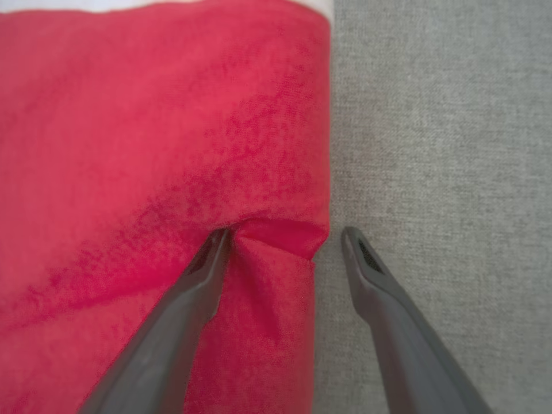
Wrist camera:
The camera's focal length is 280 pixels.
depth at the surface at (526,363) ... 81 mm
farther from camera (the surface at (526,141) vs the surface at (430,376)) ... The surface at (526,141)
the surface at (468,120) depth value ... 97 mm
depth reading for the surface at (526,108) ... 93 mm
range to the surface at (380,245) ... 96 mm
